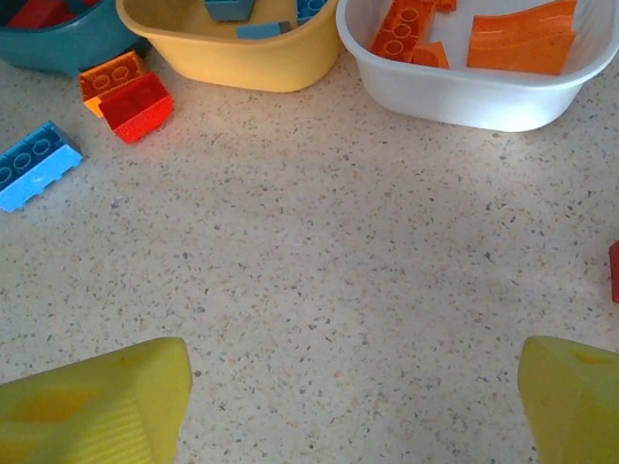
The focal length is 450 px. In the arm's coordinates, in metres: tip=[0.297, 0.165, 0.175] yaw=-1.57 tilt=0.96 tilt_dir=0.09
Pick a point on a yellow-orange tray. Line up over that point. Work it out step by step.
Yellow-orange tray: at (242, 57)
Where the gripper would land: (394, 405)
Gap right in the picture: about -0.085 m
Gap up in the picture: about 0.204 m
Picture right, in the arm's axes = (cos(yaw), sin(yaw)) = (cos(-1.57), sin(-1.57)) = (0.001, -1.000)
Picture up, in the arm's axes = (-sin(yaw), cos(yaw)) = (1.000, 0.001)
Move = gap right * picture right + gap up * picture up = -0.085 * (0.001, -1.000) + 0.204 * (1.000, 0.001) = (0.204, 0.085) m
New position = tip + move = (0.297, 0.165) + (0.204, 0.085) = (0.501, 0.250) m
Length of the move = sqrt(0.204^2 + 0.085^2) = 0.221 m
Already lined up (within 0.02 m)? 0.221 >= 0.02, so no
